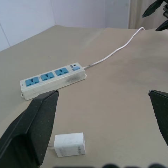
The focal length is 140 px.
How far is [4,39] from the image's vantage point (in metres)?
0.700

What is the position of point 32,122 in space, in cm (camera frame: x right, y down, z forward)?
(-2.3, 1.8, 6.3)

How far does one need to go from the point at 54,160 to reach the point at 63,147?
0.041 m

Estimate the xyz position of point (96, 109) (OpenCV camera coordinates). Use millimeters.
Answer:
(29, 58, 315)

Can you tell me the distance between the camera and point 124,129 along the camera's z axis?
10.39 inches

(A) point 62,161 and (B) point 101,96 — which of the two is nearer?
(A) point 62,161

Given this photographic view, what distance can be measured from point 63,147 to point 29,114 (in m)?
0.170

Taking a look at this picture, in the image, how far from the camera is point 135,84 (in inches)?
14.50

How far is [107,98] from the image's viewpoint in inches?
13.32

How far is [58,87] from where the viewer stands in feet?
1.290

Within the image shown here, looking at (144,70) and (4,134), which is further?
(144,70)

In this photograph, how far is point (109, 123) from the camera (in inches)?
11.02

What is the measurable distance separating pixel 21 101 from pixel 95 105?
0.196m

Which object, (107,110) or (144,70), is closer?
(107,110)

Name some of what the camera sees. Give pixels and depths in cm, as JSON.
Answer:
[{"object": "charger", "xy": [69, 145], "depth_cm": 21.4}]

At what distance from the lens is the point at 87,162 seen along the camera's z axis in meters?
0.225

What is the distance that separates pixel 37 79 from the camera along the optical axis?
1.271ft

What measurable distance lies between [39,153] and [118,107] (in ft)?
0.863
